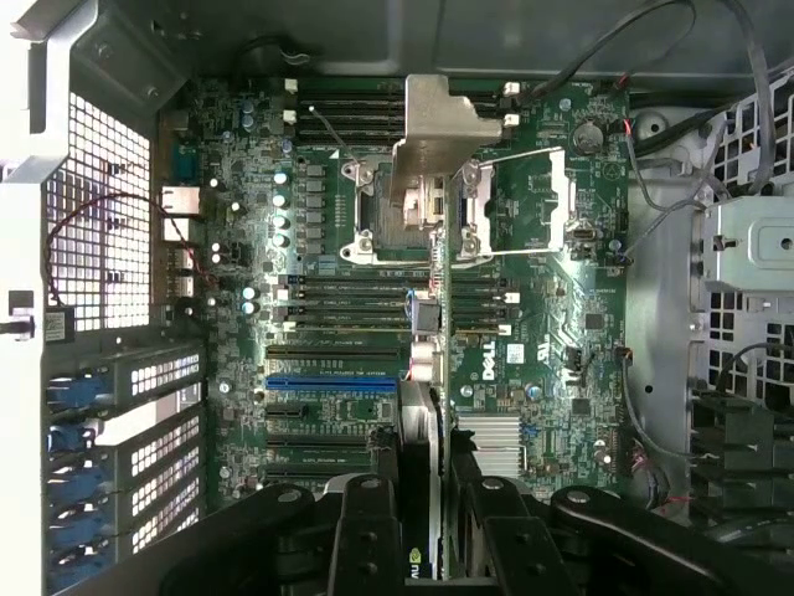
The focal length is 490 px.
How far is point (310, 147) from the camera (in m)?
0.330
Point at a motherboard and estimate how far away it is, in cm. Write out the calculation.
Position in the image: (362, 279)
Edge pixels: (202, 294), (624, 289)
Apparent size = √((624 - 202)² + (294 - 289)²) = 422 px
Actual size ≈ 28.6 cm
Depth = focal length × actual size / apparent size = 490 × 28.6 / 422 = 33.2 cm
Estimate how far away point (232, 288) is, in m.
0.332
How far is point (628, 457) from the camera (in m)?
0.330
